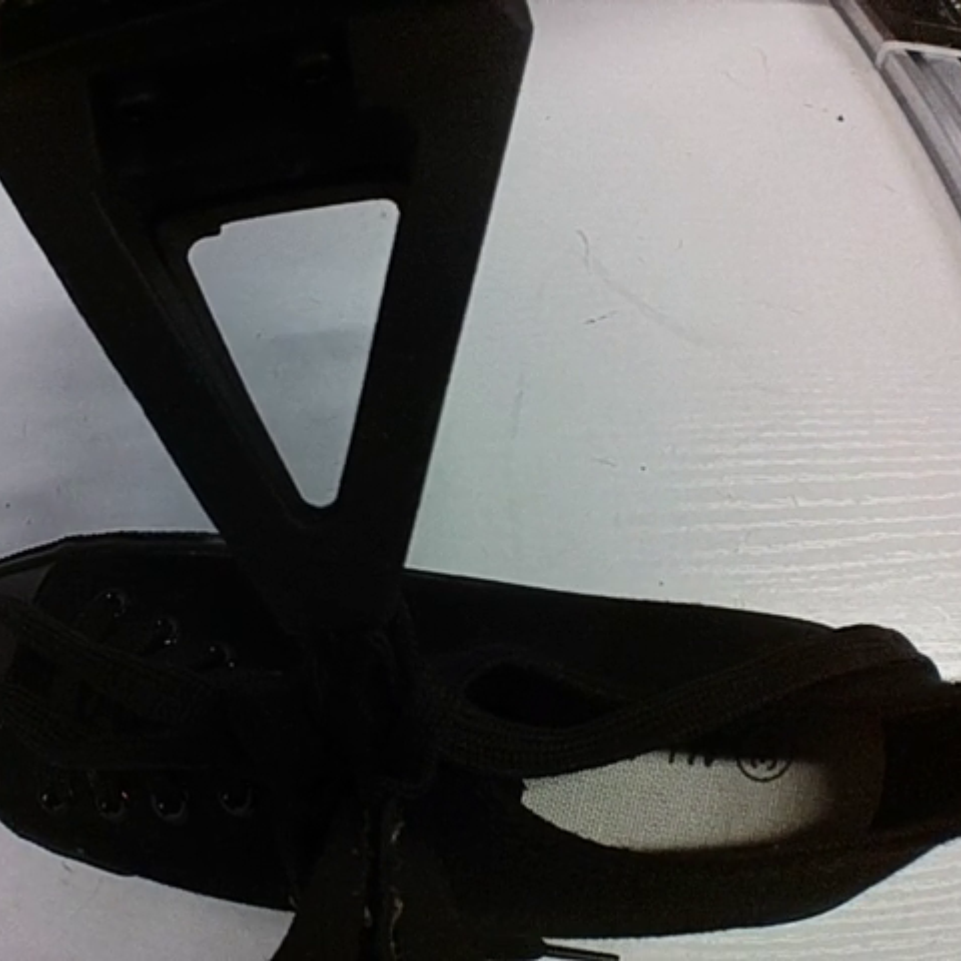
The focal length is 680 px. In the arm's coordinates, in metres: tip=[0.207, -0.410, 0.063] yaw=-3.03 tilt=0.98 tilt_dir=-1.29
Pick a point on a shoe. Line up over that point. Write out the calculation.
Shoe: pixel (507, 769)
Spot straight below the gripper: (454, 814)
Offset right in the picture: about 0.018 m
Offset up in the picture: about 0.007 m
Picture right, in the arm's axes = (cos(yaw), sin(yaw)) = (cos(-3.03), sin(-3.03)) = (-0.994, -0.111)
Picture up, in the arm's axes = (-sin(yaw), cos(yaw)) = (0.111, -0.994)
Move = offset right * picture right + offset up * picture up = 0.018 * (-0.994, -0.111) + 0.007 * (0.111, -0.994) = (-0.017, -0.009) m
Goal = tip + move = (0.207, -0.410) + (-0.017, -0.009) = (0.190, -0.419) m
Distance to move = sqrt((-0.017)^2 + (-0.009)^2) = 0.019 m
Lined up already (within 0.02 m)? 0.019 < 0.02, so yes
